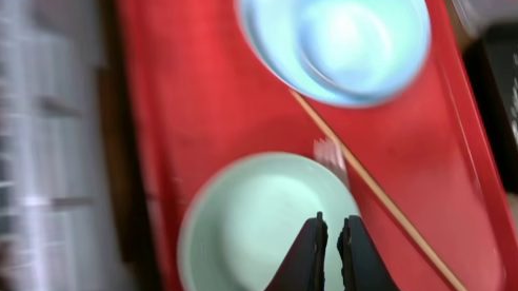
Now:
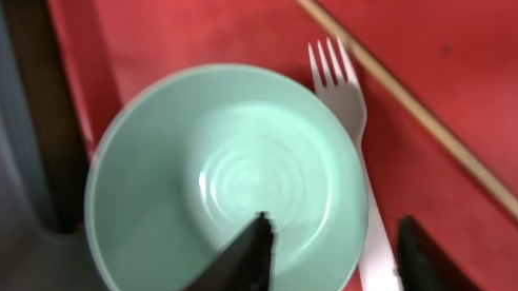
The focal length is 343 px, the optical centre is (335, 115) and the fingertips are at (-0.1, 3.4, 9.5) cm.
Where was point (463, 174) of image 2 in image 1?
[400, 229]
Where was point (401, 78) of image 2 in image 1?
[368, 167]
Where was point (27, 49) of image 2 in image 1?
[106, 122]
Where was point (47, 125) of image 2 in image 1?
[116, 181]
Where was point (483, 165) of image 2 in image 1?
[410, 223]
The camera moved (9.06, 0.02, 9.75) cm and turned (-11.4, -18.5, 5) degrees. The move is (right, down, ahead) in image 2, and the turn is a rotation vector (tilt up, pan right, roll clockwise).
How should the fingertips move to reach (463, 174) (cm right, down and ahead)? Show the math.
Match in image 1: (400, 229)
Lens distortion: small
With the camera's turn undone = (400, 229) rotated by (11.4, 18.5, -5) degrees = (529, 154)
Disparity in x = 529 - 463 = 66 px
Pixels from centre = 529 - 335 = 194 px
Depth = (focal length · move right - pixels from centre · move ahead) / disparity = (343 · 9.06 - 194 · 9.75) / 66 = (3107.58 - 1891.5) / 66 = 1216.08 / 66 = 18.4 cm
Right of the camera = (x - centre x) · depth / focal length = (463 - 335) · 18.4 / 343 = 6.9 cm
Down from the camera = (y - centre y) · depth / focal length = (174 - 115) · 18.4 / 343 = 3.2 cm
From the fingertips = (right, down, depth) - fingertips = (6.9, 3.2, 18.4) - (-0.1, 3.4, 9.5) = (7.0, -0.2, 8.9) cm
Between the fingers? no
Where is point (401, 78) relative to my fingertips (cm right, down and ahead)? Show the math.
Match in image 1: (368, 167)
Lens distortion: small
With the camera's turn undone = (368, 167) rotated by (11.4, 18.5, -5) degrees = (489, 91)
Disparity in x = 489 - 401 = 88 px
Pixels from centre = 489 - 335 = 154 px
Depth = (focal length · move right - pixels from centre · move ahead) / disparity = (343 · 9.06 - 154 · 9.75) / 88 = (3107.58 - 1501.5) / 88 = 1606.08 / 88 = 18.3 cm
Right of the camera = (x - centre x) · depth / focal length = (401 - 335) · 18.3 / 343 = 3.5 cm
Down from the camera = (y - centre y) · depth / focal length = (78 - 115) · 18.3 / 343 = -2.0 cm
From the fingertips = (right, down, depth) - fingertips = (3.5, -2.0, 18.3) - (-0.1, 3.4, 9.5) = (3.6, -5.4, 8.8) cm
Between the fingers? no
